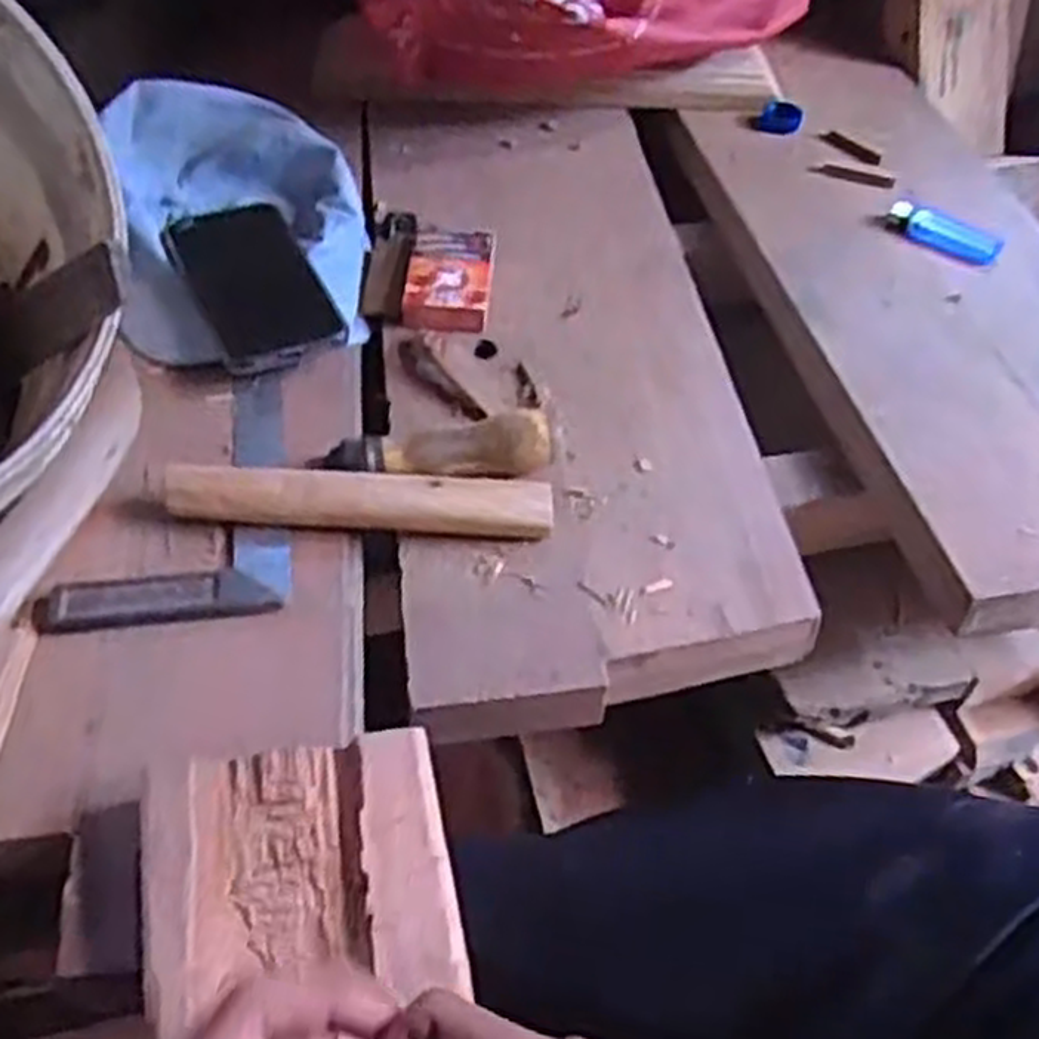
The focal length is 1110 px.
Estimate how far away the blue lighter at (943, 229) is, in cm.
79.5
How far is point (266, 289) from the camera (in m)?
0.687
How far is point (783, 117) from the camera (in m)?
0.898
